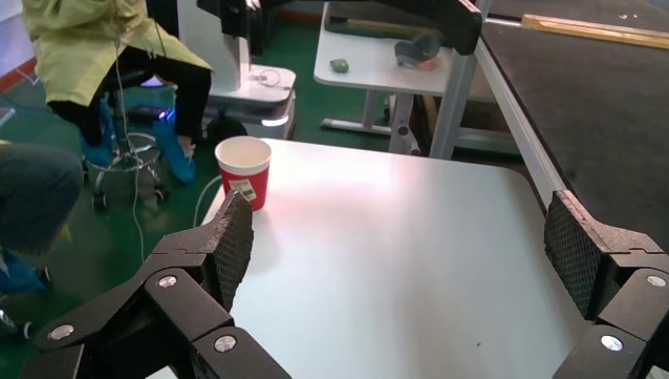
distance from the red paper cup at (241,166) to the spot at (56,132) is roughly 2.148 meters
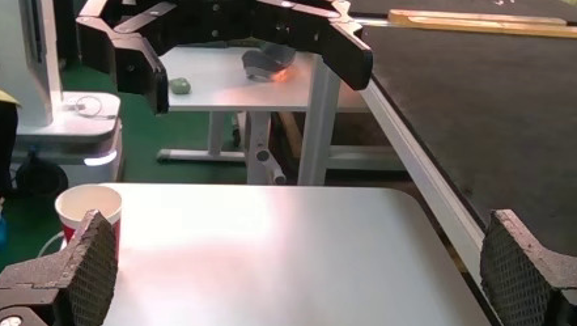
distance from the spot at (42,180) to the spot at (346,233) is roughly 1.853 meters
